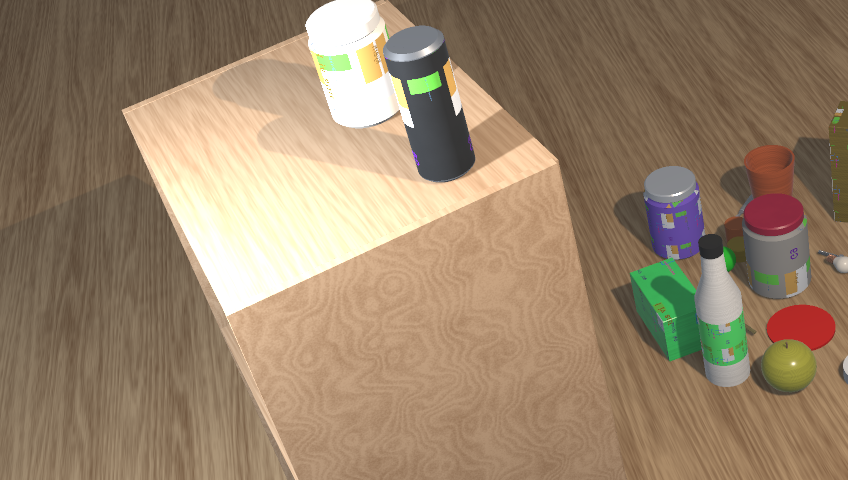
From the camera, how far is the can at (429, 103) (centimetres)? approximately 111 centimeters
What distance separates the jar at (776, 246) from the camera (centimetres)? approximately 181 centimeters
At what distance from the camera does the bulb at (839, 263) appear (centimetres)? approximately 188 centimeters
